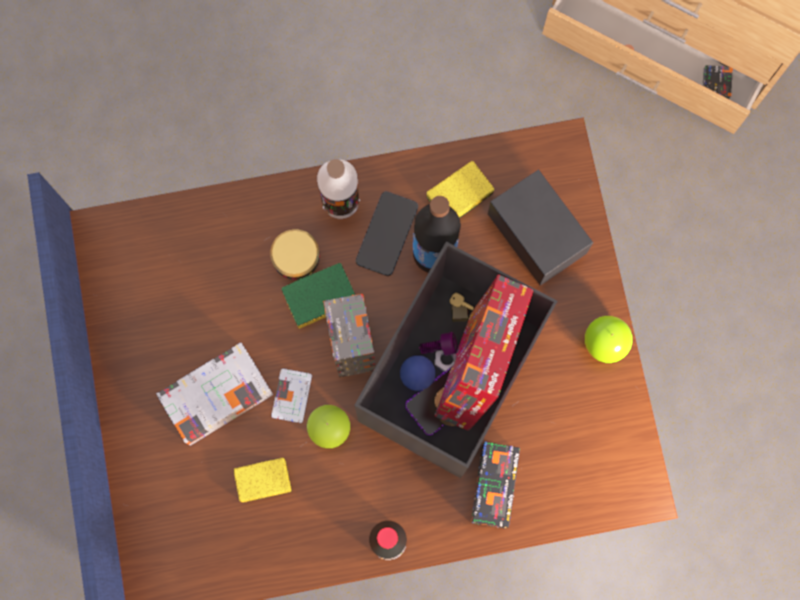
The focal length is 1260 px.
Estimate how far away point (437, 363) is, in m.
2.171
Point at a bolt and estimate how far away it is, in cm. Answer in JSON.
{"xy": [441, 345], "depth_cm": 214.1}
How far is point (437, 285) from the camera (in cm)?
222.1
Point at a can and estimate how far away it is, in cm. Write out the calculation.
Location: (295, 254)
Edges: (277, 237), (312, 271)
Apparent span = sqrt((312 - 277)^2 + (271 - 237)^2) = 49 px
Real span: about 8.7 cm
Distance = focal length * real span / apparent span = 1260 * 8.7 / 49 = 223.7 cm
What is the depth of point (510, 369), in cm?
218.9
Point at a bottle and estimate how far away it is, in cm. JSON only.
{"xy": [388, 539], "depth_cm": 190.4}
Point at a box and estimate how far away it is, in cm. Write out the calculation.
Location: (539, 227)
Edges: (510, 188), (567, 265)
Apparent span = sqrt((567 - 510)^2 + (265 - 188)^2) = 96 px
Real span: about 16.6 cm
Distance = focal length * real span / apparent span = 1260 * 16.6 / 96 = 217.9 cm
